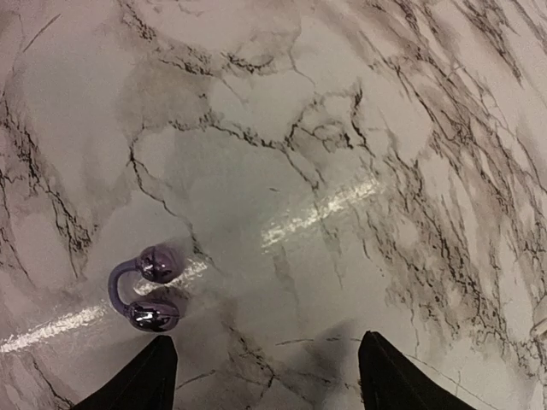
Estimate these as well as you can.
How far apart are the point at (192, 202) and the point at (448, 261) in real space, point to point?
0.11 m

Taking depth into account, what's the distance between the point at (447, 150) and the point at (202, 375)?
0.14 m

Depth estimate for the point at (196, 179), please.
0.11 m

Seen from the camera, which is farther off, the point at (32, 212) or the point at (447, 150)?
the point at (447, 150)

